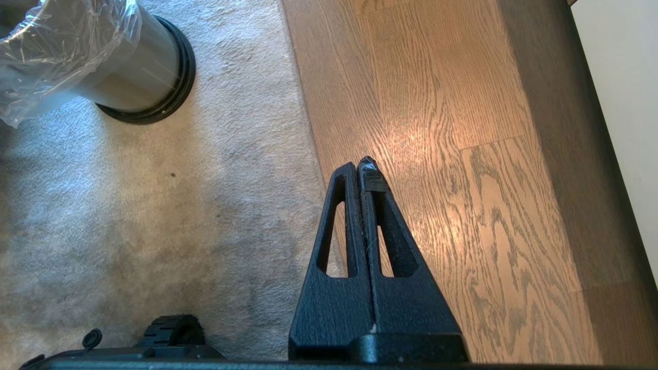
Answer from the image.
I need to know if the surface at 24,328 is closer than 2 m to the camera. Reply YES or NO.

YES

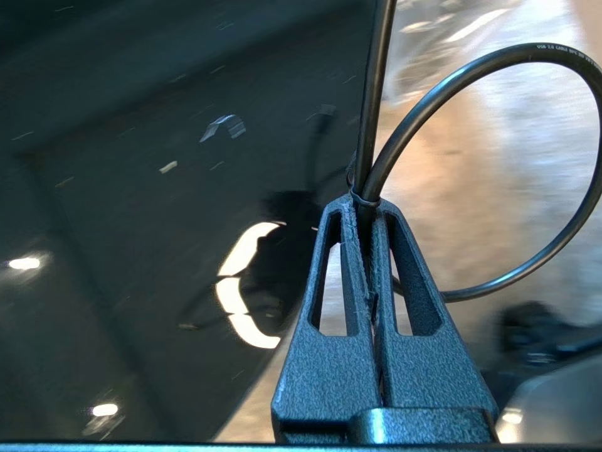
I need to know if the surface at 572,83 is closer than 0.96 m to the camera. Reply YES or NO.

YES

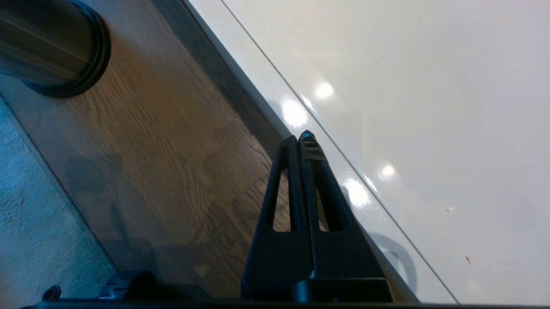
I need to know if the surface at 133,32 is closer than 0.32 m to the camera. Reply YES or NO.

NO

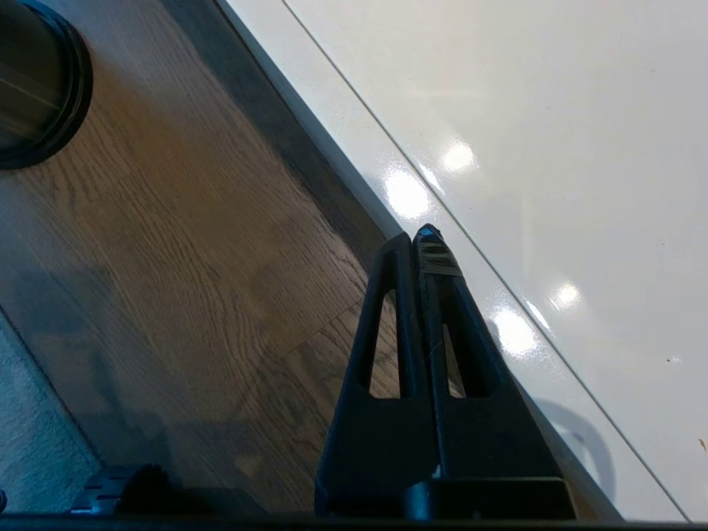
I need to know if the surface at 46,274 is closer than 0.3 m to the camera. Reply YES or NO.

NO

